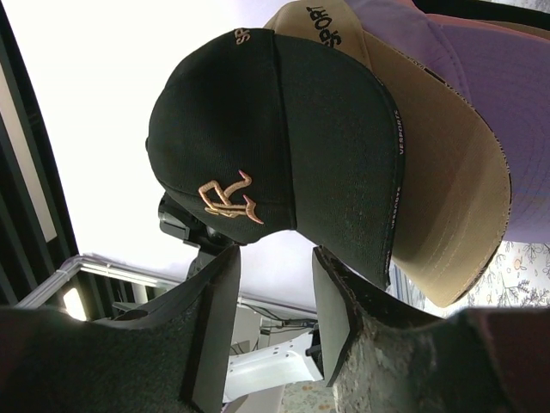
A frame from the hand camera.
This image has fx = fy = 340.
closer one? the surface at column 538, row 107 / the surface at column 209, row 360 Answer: The surface at column 209, row 360
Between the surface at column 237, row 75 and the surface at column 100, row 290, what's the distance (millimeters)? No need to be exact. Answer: 3274 mm
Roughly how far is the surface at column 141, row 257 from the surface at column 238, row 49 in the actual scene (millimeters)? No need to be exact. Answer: 915 mm
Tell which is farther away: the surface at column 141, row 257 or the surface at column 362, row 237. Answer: The surface at column 141, row 257
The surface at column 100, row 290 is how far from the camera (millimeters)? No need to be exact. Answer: 2968 mm
